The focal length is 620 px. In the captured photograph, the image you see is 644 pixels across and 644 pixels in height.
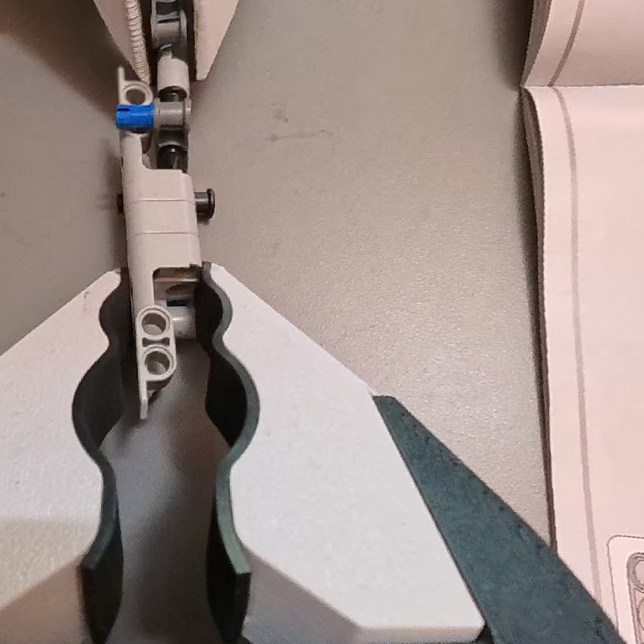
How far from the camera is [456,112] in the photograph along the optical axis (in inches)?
6.86

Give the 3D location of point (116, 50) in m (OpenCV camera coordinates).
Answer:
(-0.059, -0.077, 0.170)

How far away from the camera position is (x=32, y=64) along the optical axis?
0.166m

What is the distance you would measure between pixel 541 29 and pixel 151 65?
0.094m

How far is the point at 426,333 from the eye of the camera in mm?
156

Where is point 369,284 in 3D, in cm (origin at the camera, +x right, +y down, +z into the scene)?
(0.9, -0.9, 15.8)

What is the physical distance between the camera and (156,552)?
13.3cm

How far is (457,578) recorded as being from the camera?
0.242 feet

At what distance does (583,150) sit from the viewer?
0.548 ft

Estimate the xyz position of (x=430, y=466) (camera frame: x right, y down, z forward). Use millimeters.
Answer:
(13, 19, 88)

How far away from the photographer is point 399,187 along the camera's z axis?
16.6 cm

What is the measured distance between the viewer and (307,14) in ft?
0.587

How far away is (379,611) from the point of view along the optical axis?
0.068 m

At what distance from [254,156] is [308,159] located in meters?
0.014
